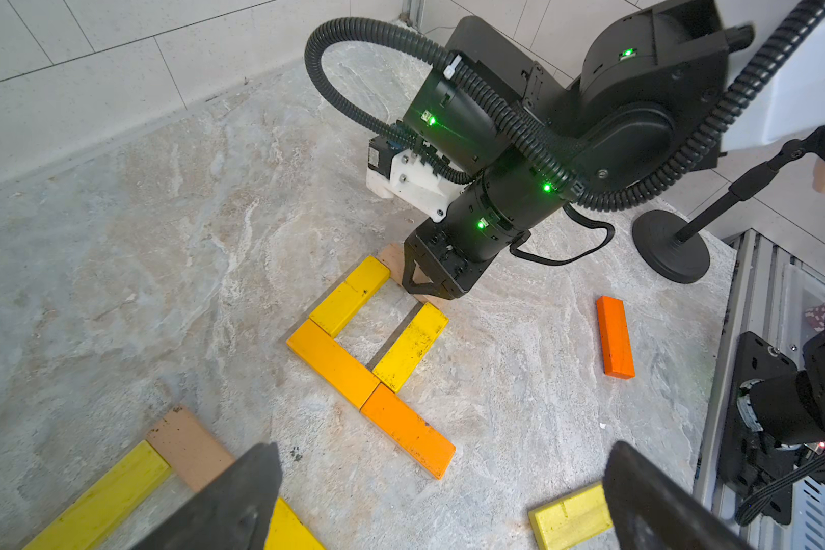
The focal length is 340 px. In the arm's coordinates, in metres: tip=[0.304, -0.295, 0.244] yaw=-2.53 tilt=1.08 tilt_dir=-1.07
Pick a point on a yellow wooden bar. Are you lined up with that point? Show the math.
Yellow wooden bar: pixel (573, 519)
Going straight down, the gripper lands at: (383, 489)
Error right in the picture ~ 0.164 m
Error up in the picture ~ -0.019 m
Picture right, in the arm's axes = (cos(yaw), sin(yaw)) = (cos(-2.53), sin(-2.53)) = (-0.819, -0.574)
Picture up, in the arm's axes = (-sin(yaw), cos(yaw)) = (0.574, -0.819)
Move = error right * picture right + error up * picture up = 0.164 * (-0.819, -0.574) + (-0.019) * (0.574, -0.819) = (-0.145, -0.079) m
New position = tip + move = (0.304, -0.295) + (-0.145, -0.079) = (0.159, -0.374) m
Distance to move = sqrt((-0.145)**2 + (-0.079)**2) = 0.165 m
Lined up (within 0.02 m)? 0.165 >= 0.02, so no
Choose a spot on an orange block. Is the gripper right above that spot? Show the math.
Orange block: pixel (386, 411)
Going straight down, the gripper lands at: (383, 489)
Error right in the picture ~ -0.004 m
Error up in the picture ~ 0.054 m
Picture right, in the arm's axes = (cos(yaw), sin(yaw)) = (cos(-2.53), sin(-2.53)) = (-0.819, -0.574)
Picture up, in the arm's axes = (-sin(yaw), cos(yaw)) = (0.574, -0.819)
Move = error right * picture right + error up * picture up = -0.004 * (-0.819, -0.574) + 0.054 * (0.574, -0.819) = (0.034, -0.042) m
New position = tip + move = (0.304, -0.295) + (0.034, -0.042) = (0.338, -0.337) m
Distance to move = sqrt(0.034**2 + (-0.042)**2) = 0.054 m
Lined up (within 0.02 m)? 0.054 >= 0.02, so no
